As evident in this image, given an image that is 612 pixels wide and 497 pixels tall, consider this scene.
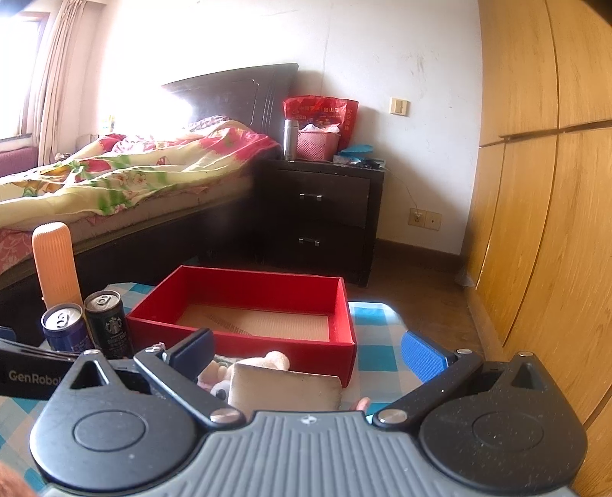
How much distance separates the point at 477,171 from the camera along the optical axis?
1158mm

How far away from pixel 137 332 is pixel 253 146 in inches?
39.93

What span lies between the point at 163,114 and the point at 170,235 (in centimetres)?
137.8

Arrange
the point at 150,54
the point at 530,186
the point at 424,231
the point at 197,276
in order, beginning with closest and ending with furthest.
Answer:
the point at 197,276 < the point at 530,186 < the point at 424,231 < the point at 150,54

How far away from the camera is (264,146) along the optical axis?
3.813ft

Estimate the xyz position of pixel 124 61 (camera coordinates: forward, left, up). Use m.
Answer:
(1.661, 1.655, 1.838)

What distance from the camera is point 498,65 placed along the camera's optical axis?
2.362 feet

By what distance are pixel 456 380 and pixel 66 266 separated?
391mm

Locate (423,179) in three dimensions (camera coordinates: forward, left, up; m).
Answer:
(1.306, -0.579, 0.430)

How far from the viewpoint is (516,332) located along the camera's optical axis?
0.56 m

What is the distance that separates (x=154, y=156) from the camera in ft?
2.98

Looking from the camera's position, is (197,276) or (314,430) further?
(197,276)

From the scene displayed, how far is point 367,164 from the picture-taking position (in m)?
1.12

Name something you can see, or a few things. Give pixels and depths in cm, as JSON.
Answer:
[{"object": "sponge block", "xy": [287, 390], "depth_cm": 22.3}]

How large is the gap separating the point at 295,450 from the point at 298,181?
3.724 ft

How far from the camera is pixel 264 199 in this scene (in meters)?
1.20

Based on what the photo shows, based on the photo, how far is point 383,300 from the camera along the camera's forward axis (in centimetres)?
109.2

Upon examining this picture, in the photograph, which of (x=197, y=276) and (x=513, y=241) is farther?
(x=513, y=241)
